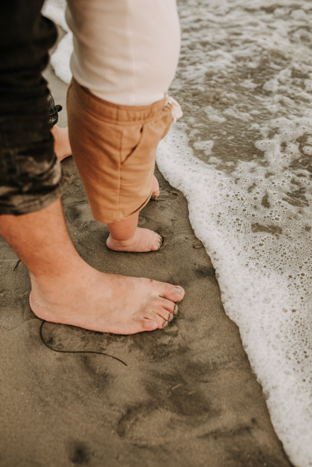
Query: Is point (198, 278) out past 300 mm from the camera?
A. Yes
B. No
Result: A. Yes
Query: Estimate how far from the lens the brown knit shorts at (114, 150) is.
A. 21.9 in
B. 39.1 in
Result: A. 21.9 in
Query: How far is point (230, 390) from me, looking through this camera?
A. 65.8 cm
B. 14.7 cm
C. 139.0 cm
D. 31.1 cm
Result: A. 65.8 cm
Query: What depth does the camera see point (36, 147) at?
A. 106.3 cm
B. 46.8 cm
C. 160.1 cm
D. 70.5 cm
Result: B. 46.8 cm
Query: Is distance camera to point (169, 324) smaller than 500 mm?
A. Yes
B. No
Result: B. No
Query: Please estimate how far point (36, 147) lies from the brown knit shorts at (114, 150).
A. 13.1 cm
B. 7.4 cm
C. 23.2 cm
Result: A. 13.1 cm
